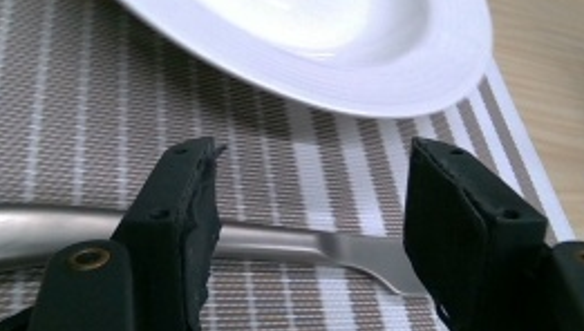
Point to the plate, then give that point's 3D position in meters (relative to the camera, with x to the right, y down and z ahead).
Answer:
[424,77], at (0.052, -0.035, 0.192)

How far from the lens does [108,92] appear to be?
15.9 cm

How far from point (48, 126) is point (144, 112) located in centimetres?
3.1

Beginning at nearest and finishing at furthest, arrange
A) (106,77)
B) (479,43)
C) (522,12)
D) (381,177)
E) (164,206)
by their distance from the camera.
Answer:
(164,206) < (106,77) < (381,177) < (479,43) < (522,12)

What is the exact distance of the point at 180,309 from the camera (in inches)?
2.97

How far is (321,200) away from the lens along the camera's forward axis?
0.586ft

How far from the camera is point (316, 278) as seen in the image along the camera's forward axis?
16.2cm

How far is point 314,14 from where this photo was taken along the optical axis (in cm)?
22.3

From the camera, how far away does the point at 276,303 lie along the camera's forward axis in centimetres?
15.1

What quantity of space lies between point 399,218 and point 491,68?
0.462ft

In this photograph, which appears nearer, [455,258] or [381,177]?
[455,258]

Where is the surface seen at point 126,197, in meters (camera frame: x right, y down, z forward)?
(-0.050, 0.010, 0.144)

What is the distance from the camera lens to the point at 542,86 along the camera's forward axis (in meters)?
0.303

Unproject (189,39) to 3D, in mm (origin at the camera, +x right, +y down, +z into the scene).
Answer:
(-30, -36, 138)

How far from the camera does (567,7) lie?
1.281 feet

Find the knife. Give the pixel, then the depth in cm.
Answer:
(81, 227), 11.2 cm

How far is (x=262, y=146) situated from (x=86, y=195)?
6.4cm

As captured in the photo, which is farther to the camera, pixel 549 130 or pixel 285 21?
pixel 549 130

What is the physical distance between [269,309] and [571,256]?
96mm
